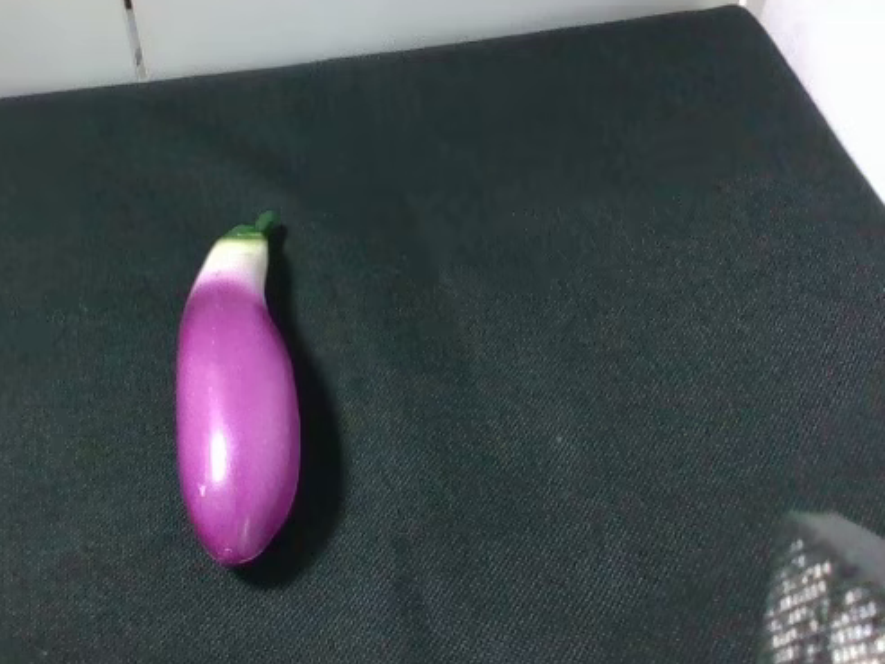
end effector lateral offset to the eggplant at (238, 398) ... left 2 cm
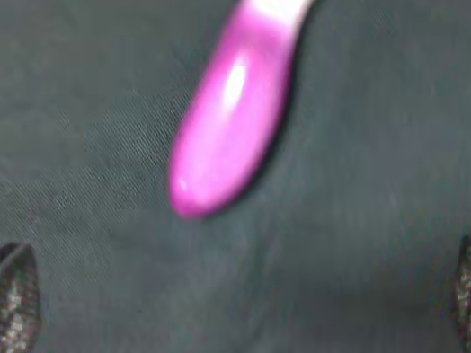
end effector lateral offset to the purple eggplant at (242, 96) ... right 1 cm
